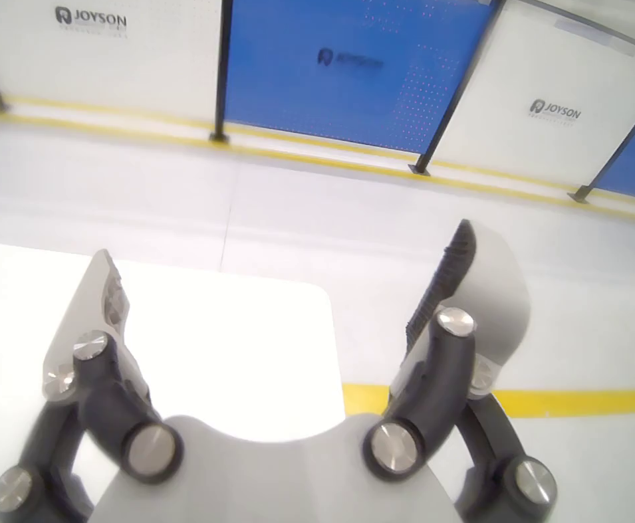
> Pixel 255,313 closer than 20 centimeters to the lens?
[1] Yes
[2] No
2
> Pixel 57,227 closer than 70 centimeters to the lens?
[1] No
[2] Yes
1
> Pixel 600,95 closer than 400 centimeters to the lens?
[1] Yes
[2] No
1
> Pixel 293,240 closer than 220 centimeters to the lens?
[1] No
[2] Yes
2
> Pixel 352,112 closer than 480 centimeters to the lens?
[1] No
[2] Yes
2
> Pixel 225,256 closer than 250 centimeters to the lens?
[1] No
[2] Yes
2
